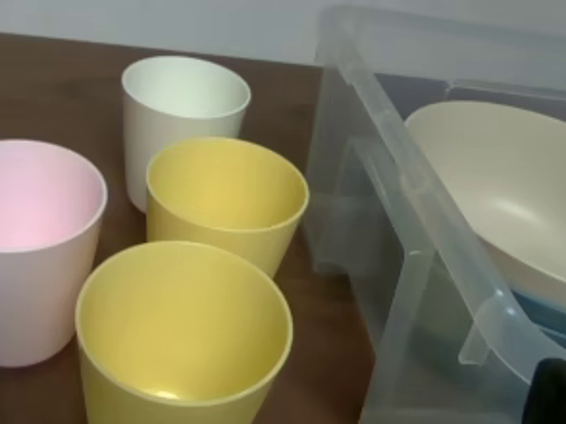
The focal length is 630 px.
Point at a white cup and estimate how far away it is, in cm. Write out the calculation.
Position in the image: (185, 95)
Edge pixels: (124, 134), (237, 130)
Apparent size = sqrt((237 - 124)^2 + (134 - 130)^2) = 113 px
Real size ≈ 6.7 cm
Distance from the camera = focal length * real size / apparent size = 630 * 6.7 / 113 = 37.4 cm
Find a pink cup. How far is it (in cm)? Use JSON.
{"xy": [10, 201], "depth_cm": 29.5}
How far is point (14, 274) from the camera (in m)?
0.239
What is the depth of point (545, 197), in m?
0.373
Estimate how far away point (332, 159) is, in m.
0.354
